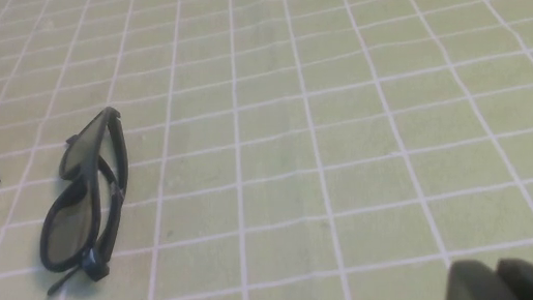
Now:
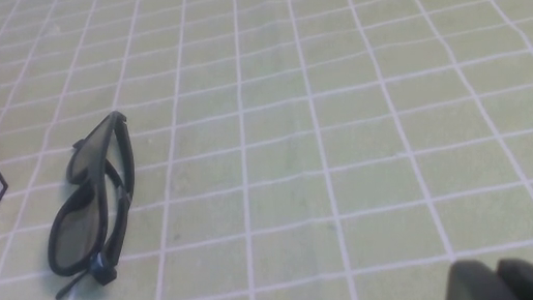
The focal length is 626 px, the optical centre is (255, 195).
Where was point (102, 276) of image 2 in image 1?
[95, 272]
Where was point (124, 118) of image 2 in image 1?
[118, 114]
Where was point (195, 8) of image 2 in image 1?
[190, 5]
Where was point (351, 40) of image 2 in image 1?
[346, 40]
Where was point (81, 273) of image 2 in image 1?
[73, 269]
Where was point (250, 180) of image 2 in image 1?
[244, 177]
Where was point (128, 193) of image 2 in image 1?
[122, 190]
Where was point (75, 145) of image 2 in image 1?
[68, 140]
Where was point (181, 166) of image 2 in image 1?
[175, 162]
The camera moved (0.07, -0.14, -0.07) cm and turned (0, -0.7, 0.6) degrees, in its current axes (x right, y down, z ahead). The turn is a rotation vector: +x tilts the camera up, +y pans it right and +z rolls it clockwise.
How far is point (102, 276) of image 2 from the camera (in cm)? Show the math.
In image 1: (95, 272)
Lens distortion: small
Without the rotation = (95, 272) rotated by (0, 0.7, -0.6) degrees = (104, 273)
Shift in y = 273 - 276 = -3 px, too small to triangulate
Depth by eye ~ 32.4 cm
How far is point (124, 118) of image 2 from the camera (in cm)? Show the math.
In image 1: (118, 114)
Lens distortion: small
Without the rotation = (118, 114) rotated by (0, 0.7, -0.6) degrees = (125, 116)
Shift in y = 116 - 118 = -2 px, too small to triangulate
Depth by eye ~ 43.9 cm
